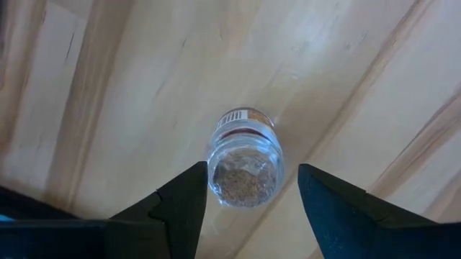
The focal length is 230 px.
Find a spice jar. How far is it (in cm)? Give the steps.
Location: (245, 155)
Opposite edges: (208, 157), (282, 157)
Span in pixels = 282 - 208 = 74 px
Physical span ≈ 3.4 cm
Depth = focal length * physical span / span in pixels = 230 * 3.4 / 74 = 10.6 cm
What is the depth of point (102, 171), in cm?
17.4
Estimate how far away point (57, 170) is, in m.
0.17
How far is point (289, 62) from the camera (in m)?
0.14
